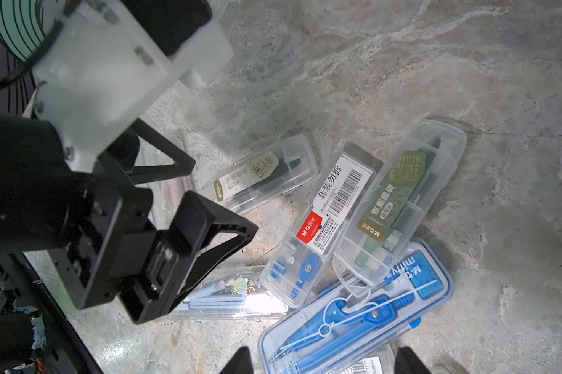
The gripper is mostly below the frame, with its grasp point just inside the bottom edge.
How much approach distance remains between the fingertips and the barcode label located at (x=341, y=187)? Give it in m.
That'd be 0.141 m.
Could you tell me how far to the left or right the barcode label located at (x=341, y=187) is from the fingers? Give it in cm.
1.9 cm right.
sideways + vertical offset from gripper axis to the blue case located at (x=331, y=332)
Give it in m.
Shift 0.010 m right and 0.080 m down.
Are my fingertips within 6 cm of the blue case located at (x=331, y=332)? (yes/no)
No.
